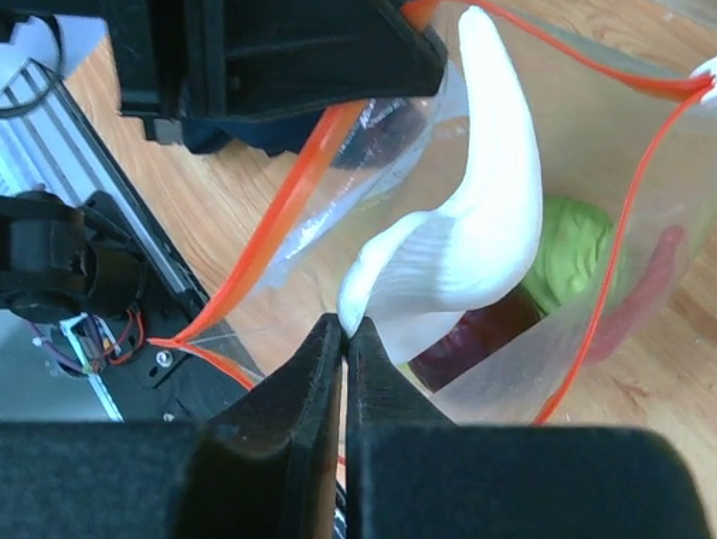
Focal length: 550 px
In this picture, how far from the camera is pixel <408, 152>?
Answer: Approximately 0.223 metres.
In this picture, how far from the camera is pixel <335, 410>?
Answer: Approximately 0.087 metres.
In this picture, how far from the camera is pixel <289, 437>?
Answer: Approximately 0.072 metres.
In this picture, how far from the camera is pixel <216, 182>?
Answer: Approximately 0.507 metres.
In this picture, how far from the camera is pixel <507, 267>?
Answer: Approximately 0.140 metres.
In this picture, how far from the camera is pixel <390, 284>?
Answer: Approximately 0.136 metres.
